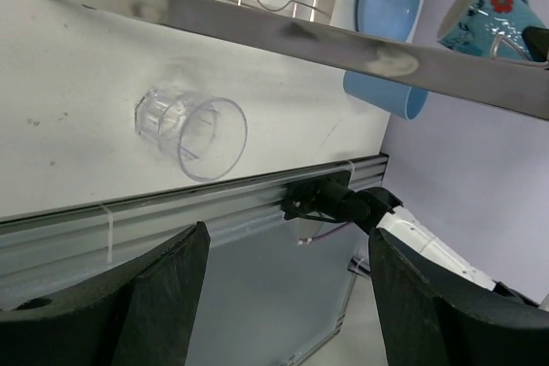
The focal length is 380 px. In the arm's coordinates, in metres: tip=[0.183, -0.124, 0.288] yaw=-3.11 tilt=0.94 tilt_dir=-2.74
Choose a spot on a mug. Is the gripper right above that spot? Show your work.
Mug: at (484, 23)
Spot straight below the gripper: (15, 86)
Offset right in the image ~ 0.365 m
Offset up in the image ~ 0.023 m
Image right, in the arm's axes = (cos(yaw), sin(yaw)) = (cos(-3.11), sin(-3.11)) = (-1.000, -0.032)
Image up, in the arm's axes = (-sin(yaw), cos(yaw)) = (0.032, -1.000)
Move = offset right * image right + offset up * image up = 0.365 * (-1.000, -0.032) + 0.023 * (0.032, -1.000) = (-0.364, -0.035) m
Target = tip + move = (0.183, -0.124) + (-0.364, -0.035) = (-0.181, -0.159) m
Distance to move = sqrt((-0.364)**2 + (-0.035)**2) = 0.366 m
Lined up (within 0.02 m)? 0.366 >= 0.02, so no
